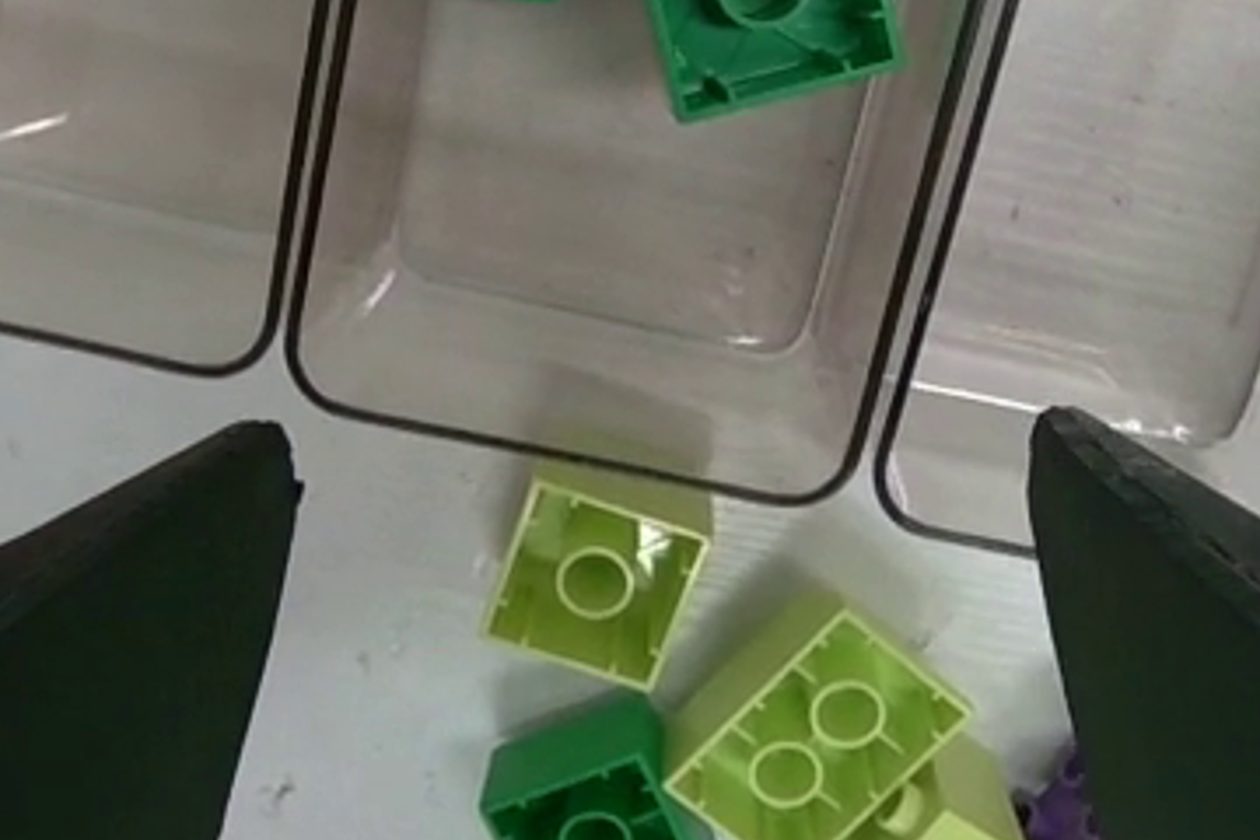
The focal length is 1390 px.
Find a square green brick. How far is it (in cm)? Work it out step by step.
Location: (596, 586)
Endpoints: (571, 662), (632, 480)
Apparent size = √((632 − 571)² + (662 − 480)²) = 192 px
True size ≈ 3.3 cm
Distance = focal length × true size ÷ apparent size = 1390 × 3.3 ÷ 192 = 23.9 cm
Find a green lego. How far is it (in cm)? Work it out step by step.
Location: (796, 743)
Endpoints: (716, 823), (894, 645)
Apparent size = √((894 − 716)² + (823 − 645)²) = 252 px
True size ≈ 4.5 cm
Distance = focal length × true size ÷ apparent size = 1390 × 4.5 ÷ 252 = 24.8 cm
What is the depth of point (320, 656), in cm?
26.0
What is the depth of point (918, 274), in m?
0.181
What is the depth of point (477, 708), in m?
0.263
